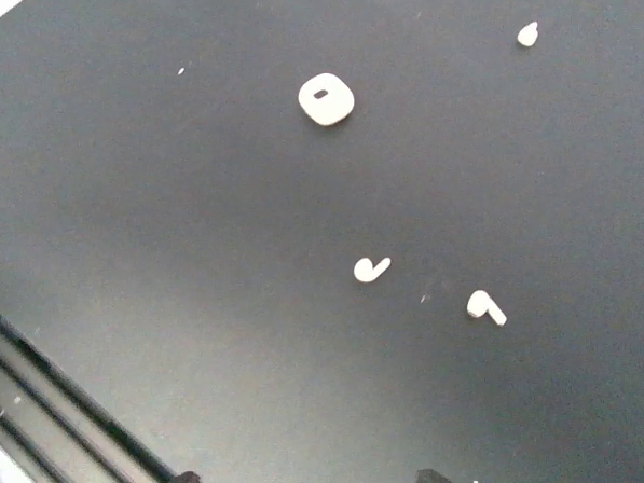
Depth-wise, of the spot at (373,342) and the spot at (592,149), the nearer is the spot at (373,342).
The spot at (193,339) is at a depth of 387 millimetres.
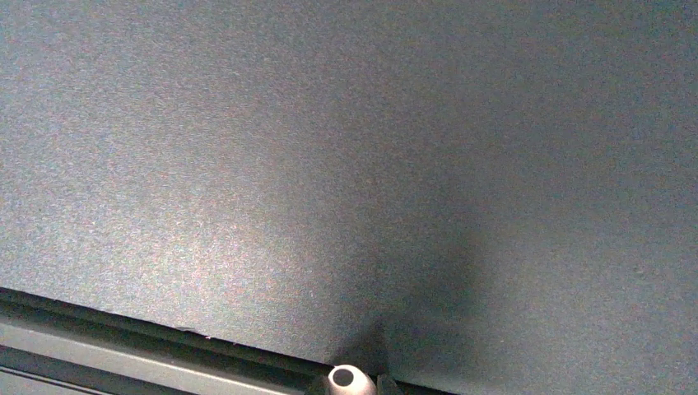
Depth-wise, of the spot at (634,48) and the spot at (191,290), the nearer is the spot at (634,48).
The spot at (33,18) is at a depth of 101 millimetres.
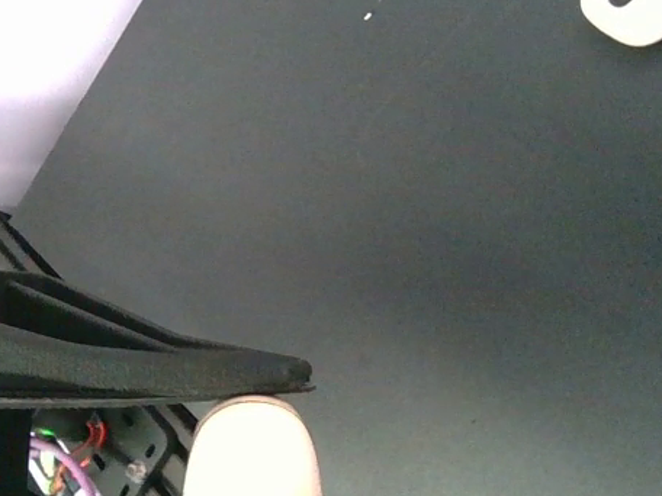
Depth-wise, of the spot at (333,260) and the spot at (12,166), the nearer is the spot at (333,260).
The spot at (221,289) is at a depth of 458 millimetres.
